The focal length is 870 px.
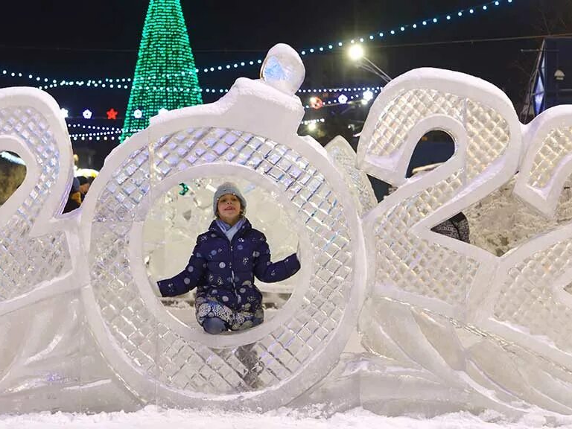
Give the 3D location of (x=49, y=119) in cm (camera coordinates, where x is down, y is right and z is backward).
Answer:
(-45, -113, -415)

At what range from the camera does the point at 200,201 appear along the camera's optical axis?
8.27 meters

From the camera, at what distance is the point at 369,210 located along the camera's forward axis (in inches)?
174

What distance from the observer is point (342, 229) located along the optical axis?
4.12 m

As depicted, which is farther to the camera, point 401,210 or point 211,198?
point 211,198

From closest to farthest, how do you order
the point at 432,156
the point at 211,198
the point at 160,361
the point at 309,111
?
the point at 160,361
the point at 211,198
the point at 432,156
the point at 309,111

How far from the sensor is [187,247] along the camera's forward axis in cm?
819

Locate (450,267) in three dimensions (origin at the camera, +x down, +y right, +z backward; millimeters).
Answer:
(248, 776, -4150)

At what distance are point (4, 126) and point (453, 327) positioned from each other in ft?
7.86

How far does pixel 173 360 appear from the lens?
4.08 meters

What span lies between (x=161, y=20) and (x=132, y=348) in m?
12.6

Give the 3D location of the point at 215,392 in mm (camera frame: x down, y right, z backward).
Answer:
(825, -327, -4053)

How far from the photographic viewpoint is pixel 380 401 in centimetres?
414

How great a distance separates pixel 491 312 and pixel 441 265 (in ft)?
1.03

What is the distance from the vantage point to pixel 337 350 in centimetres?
403

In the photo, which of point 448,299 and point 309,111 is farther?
point 309,111

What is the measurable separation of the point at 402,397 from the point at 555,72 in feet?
40.9

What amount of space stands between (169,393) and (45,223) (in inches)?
39.1

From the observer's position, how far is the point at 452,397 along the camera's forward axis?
4100mm

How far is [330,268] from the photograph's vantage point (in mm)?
4107

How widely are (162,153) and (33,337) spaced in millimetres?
1065

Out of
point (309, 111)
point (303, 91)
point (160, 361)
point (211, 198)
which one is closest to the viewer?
point (160, 361)

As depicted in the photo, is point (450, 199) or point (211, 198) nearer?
point (450, 199)
